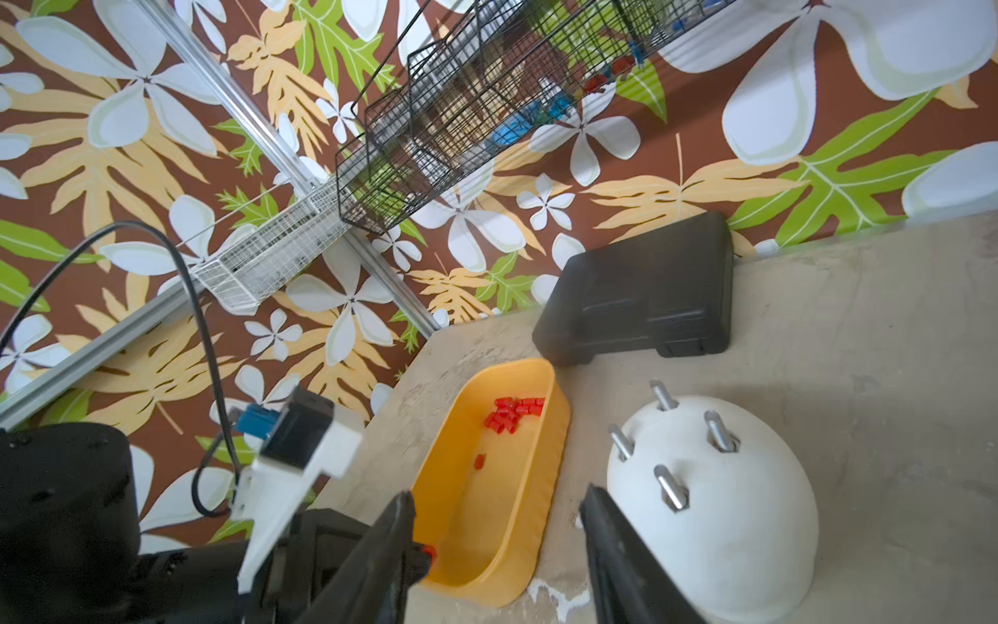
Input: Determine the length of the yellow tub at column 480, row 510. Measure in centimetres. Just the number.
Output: 24.7
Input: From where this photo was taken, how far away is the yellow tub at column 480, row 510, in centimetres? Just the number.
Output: 41.1
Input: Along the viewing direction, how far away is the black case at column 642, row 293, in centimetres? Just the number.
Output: 40.9
